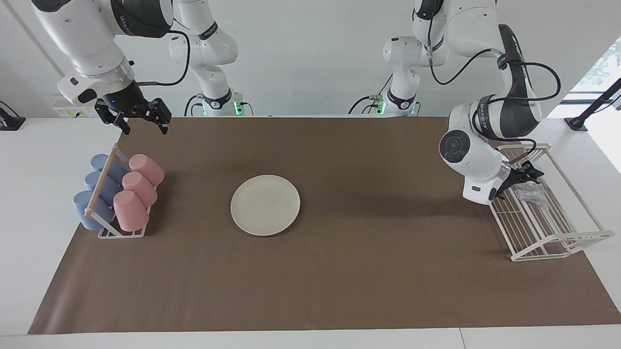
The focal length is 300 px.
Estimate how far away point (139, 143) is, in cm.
114.2
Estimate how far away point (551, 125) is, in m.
1.256
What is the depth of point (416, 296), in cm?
84.0
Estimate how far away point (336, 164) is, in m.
1.108
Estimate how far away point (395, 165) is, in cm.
111.0
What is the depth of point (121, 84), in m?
0.579
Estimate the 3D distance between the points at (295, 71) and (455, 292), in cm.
143.4
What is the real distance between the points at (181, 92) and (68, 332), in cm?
144.6
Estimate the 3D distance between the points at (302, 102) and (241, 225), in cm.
124.9
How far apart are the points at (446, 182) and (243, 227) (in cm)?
72.0
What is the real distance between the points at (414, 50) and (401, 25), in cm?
57.4
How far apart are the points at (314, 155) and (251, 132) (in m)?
0.279
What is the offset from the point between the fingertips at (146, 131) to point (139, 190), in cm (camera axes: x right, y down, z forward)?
-8.9, 15.5, 12.3
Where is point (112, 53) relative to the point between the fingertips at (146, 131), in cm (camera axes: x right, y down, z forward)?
5.1, -11.1, -20.4
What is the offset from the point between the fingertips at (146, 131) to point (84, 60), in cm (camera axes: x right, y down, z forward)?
1.6, -9.0, -22.8
